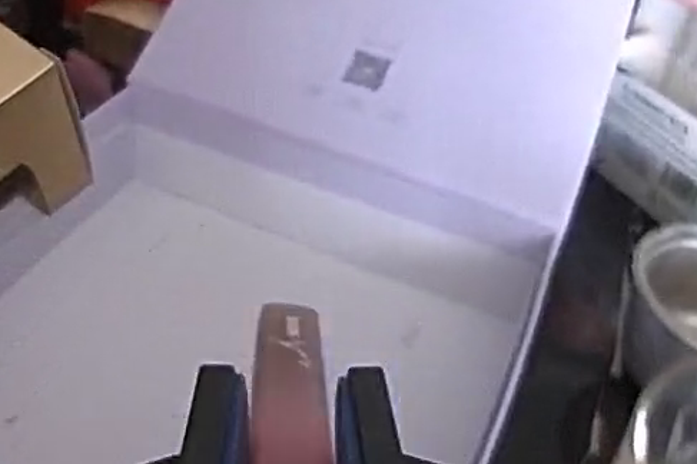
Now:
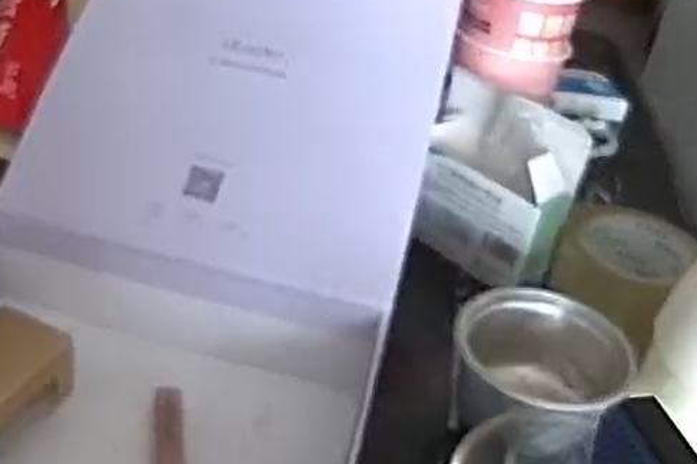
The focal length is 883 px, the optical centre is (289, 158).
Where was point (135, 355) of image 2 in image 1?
[273, 255]
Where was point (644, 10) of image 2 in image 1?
out of view
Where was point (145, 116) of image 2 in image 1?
out of view
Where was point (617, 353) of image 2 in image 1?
out of view
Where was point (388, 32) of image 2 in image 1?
out of view
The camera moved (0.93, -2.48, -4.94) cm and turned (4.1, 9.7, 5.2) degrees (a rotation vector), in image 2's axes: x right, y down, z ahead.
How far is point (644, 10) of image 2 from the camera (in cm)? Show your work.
Match in image 1: out of view, so can't triangulate
Depth ≈ 383.8 cm
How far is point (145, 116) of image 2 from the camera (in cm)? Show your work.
Match in image 1: out of view, so can't triangulate
Depth ≈ 48.7 cm
